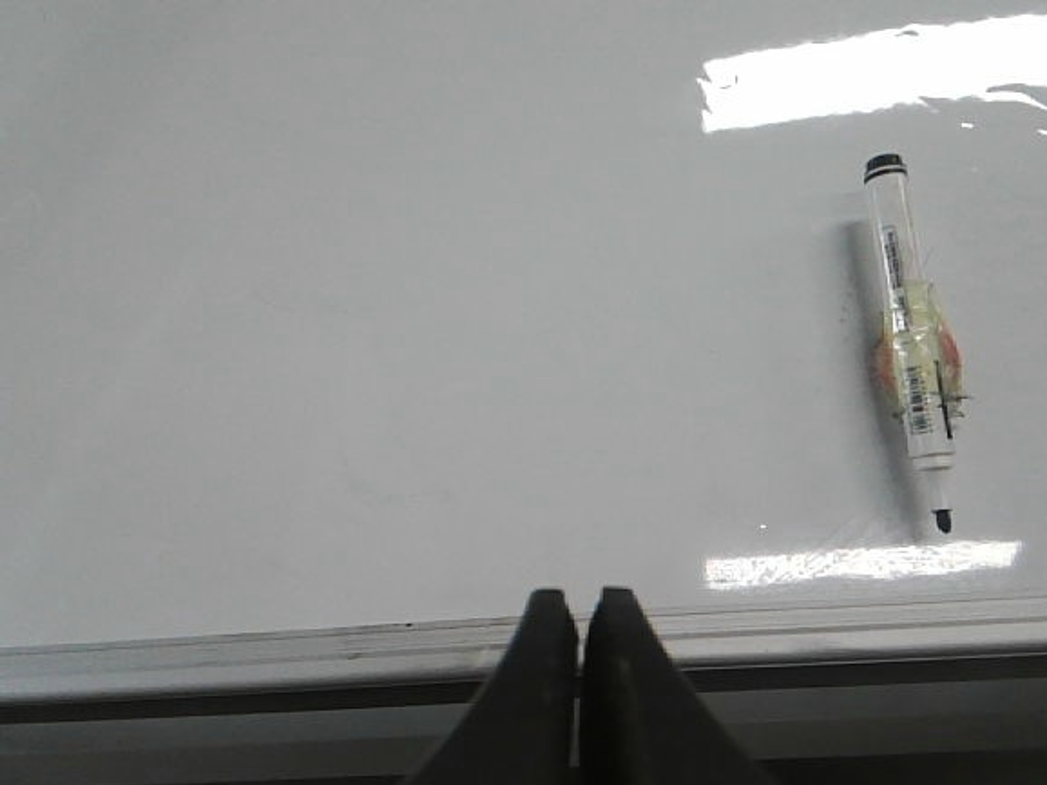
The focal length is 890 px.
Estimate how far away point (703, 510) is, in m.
0.327
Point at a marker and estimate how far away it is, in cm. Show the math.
Location: (919, 363)
Edge pixels: (866, 172), (950, 472)
Size in the image = sqrt((950 - 866)**2 + (472 - 172)**2) = 312 px
Actual size ~ 11.3 cm
Depth = focal length * actual size / size in the image = 890 * 11.3 / 312 = 32.2 cm
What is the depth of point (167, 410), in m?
0.355
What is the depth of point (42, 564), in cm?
34.1
